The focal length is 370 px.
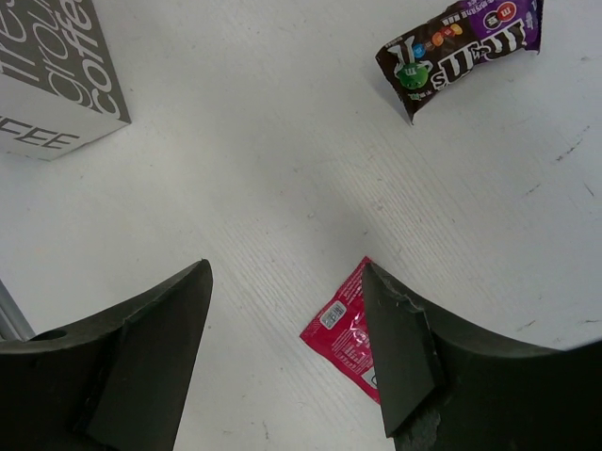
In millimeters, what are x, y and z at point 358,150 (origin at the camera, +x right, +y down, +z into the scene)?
(47, -61, 302)

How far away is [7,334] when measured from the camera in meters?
0.363

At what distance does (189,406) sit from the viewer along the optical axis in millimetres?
330

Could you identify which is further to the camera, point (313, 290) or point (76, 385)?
point (313, 290)

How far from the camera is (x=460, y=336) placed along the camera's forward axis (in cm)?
7.7

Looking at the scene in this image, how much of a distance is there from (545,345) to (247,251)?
248 mm

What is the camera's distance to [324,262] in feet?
1.009

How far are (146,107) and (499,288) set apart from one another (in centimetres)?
33.7

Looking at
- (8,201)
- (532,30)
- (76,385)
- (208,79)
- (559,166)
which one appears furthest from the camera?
(8,201)

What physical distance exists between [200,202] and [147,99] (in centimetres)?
10.7

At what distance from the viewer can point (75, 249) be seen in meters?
0.348

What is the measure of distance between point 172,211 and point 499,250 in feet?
0.902

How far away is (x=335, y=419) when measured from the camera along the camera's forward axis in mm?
307

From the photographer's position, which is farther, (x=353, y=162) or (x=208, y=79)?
(x=208, y=79)

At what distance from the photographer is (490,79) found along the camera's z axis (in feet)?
0.930

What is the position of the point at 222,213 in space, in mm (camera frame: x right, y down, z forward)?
(-68, -11, 323)

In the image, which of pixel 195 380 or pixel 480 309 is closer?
pixel 480 309

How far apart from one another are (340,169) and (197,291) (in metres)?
0.199

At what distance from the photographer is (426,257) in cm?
29.3

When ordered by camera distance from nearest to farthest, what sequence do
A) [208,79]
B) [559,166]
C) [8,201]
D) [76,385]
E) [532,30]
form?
[76,385] → [532,30] → [559,166] → [208,79] → [8,201]

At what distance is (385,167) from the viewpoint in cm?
29.8

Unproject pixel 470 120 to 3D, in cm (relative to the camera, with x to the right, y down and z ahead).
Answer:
(13.2, -8.2, 28.6)

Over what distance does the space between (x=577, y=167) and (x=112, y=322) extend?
32.1 centimetres
